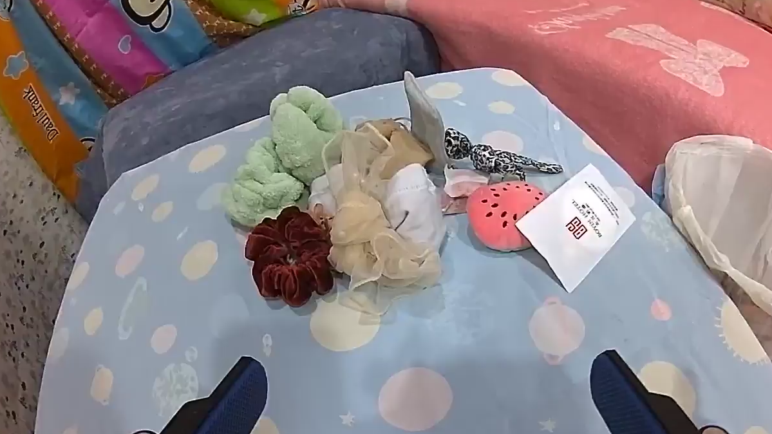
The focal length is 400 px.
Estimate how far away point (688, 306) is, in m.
0.26
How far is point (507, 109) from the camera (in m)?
0.46
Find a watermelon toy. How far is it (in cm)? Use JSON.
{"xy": [497, 207], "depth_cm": 29.8}
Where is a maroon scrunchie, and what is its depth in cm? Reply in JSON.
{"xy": [286, 250], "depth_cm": 30.6}
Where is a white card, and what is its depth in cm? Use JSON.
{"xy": [583, 218], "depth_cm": 30.3}
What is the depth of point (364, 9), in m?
0.86
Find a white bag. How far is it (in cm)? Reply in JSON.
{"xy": [762, 218], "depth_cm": 36.7}
